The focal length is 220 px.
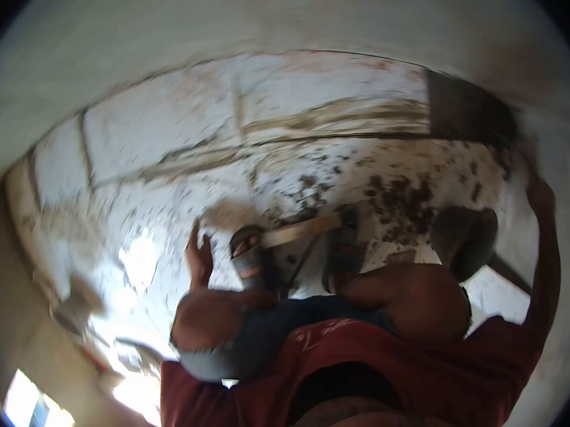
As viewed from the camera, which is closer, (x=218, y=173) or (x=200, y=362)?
(x=200, y=362)

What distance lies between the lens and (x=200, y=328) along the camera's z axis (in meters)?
0.187

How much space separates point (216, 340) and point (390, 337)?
185 millimetres

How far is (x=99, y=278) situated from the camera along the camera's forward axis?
0.609 m

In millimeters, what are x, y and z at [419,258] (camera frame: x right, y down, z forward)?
(450, 145, 622)

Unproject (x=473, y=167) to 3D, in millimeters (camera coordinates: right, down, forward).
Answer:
(633, -166, 522)

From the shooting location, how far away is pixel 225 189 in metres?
0.524

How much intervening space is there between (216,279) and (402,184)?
0.603 m

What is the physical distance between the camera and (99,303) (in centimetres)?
65.4

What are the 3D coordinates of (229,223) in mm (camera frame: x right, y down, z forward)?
(-145, 26, 559)

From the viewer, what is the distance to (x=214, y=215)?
545mm

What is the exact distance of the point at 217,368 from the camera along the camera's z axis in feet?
0.561

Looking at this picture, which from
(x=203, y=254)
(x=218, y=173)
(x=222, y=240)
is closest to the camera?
(x=203, y=254)

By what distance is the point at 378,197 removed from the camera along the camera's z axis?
543 millimetres

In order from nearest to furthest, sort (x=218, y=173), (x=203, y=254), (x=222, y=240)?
(x=203, y=254)
(x=218, y=173)
(x=222, y=240)

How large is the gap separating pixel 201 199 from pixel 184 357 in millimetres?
412

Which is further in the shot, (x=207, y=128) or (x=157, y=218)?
(x=157, y=218)

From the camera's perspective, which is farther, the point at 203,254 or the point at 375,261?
the point at 375,261

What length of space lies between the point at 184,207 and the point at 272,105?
1.100 feet

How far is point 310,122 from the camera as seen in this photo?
478 mm

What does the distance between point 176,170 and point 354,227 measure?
46.2 centimetres

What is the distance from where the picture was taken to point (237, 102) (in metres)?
0.451

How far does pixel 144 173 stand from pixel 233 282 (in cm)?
40.7
